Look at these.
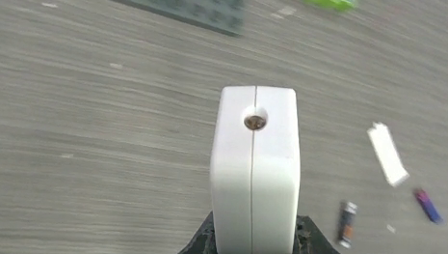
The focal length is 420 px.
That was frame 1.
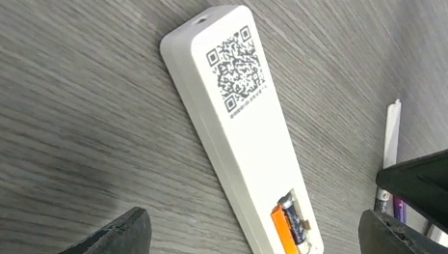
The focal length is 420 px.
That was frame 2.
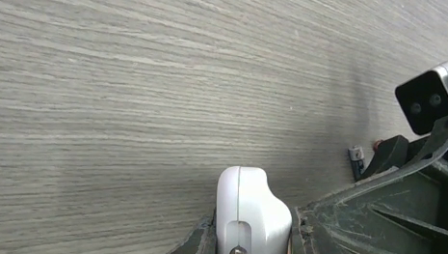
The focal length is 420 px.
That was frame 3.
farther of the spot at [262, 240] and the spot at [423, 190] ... the spot at [423, 190]
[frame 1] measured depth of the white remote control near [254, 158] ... 9 centimetres
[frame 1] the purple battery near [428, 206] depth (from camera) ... 43 centimetres
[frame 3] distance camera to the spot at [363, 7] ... 35 centimetres
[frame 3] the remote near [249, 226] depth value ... 11 centimetres
